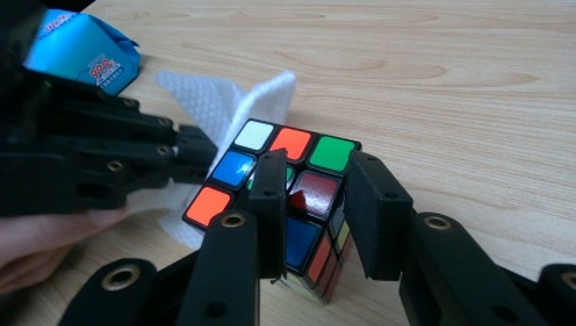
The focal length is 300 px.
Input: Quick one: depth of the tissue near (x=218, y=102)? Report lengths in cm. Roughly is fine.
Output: Around 16 cm.
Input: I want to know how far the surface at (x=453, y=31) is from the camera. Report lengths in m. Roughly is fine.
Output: Around 0.22 m.
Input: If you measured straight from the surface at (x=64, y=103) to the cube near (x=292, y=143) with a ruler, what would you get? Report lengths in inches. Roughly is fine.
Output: Around 4 in.
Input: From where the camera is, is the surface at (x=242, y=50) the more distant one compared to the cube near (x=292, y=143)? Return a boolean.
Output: True
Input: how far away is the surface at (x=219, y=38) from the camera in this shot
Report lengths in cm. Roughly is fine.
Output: Around 30 cm.
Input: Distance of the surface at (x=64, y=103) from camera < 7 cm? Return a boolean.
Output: False
